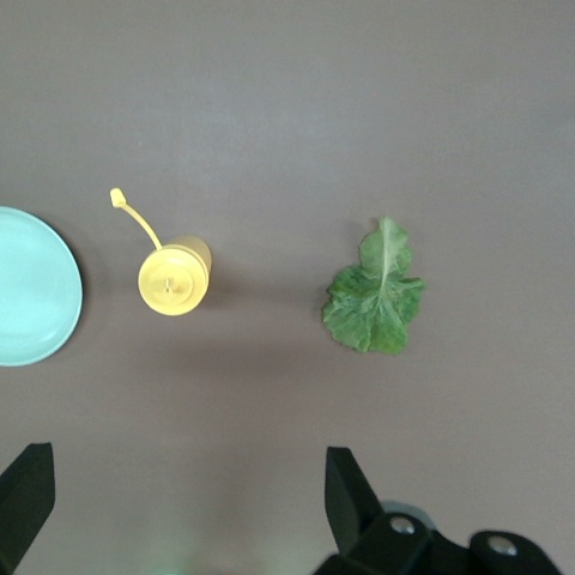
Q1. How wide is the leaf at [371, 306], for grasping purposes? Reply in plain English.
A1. Around 103 millimeters across.

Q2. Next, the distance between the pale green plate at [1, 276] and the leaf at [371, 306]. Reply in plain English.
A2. About 462 millimeters, straight-line.

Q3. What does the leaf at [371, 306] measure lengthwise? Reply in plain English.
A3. 160 millimeters.

